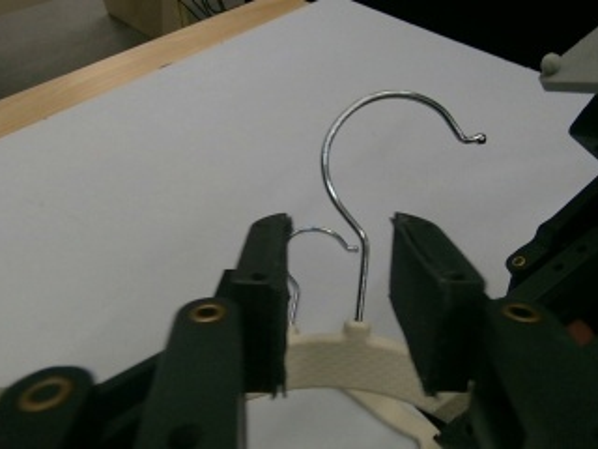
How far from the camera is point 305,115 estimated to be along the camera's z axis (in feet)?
1.203

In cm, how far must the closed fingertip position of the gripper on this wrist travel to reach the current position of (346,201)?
19.0

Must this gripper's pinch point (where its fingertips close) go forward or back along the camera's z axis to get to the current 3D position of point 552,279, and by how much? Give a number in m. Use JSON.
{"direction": "forward", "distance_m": 0.024}

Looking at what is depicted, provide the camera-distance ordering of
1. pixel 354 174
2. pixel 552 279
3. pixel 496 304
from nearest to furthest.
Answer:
pixel 496 304, pixel 552 279, pixel 354 174

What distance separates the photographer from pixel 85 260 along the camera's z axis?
10.25 inches

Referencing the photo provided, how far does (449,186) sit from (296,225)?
125 mm

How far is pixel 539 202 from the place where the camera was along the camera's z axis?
0.302 meters

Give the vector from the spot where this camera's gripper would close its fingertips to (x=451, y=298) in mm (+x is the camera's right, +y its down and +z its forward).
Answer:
(16, 5, -45)

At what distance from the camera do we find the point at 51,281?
250mm

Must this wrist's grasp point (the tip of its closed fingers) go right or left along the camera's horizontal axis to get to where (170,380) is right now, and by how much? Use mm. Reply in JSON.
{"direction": "left", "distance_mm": 27}

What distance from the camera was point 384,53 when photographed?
0.442 m

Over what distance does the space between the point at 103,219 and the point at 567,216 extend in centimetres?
27.2

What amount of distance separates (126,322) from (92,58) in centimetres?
170.6

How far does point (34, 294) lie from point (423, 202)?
0.265 meters

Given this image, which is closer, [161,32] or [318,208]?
[318,208]

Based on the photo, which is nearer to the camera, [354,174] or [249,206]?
[249,206]

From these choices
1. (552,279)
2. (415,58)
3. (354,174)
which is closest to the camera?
(552,279)

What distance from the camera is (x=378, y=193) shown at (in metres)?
0.306

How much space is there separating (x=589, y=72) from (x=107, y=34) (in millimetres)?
2009

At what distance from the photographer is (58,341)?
0.225 m

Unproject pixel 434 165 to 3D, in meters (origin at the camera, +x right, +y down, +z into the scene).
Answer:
(0.110, -0.048, 0.328)

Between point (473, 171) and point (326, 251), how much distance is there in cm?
14.6

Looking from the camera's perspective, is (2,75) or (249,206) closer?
(249,206)

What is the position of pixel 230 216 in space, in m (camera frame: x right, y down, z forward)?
(-0.048, -0.006, 0.288)

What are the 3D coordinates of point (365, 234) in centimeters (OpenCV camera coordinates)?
(4.5, 0.7, 27.2)

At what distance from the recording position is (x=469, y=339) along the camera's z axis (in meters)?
0.070

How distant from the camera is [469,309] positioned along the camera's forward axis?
6.9 centimetres
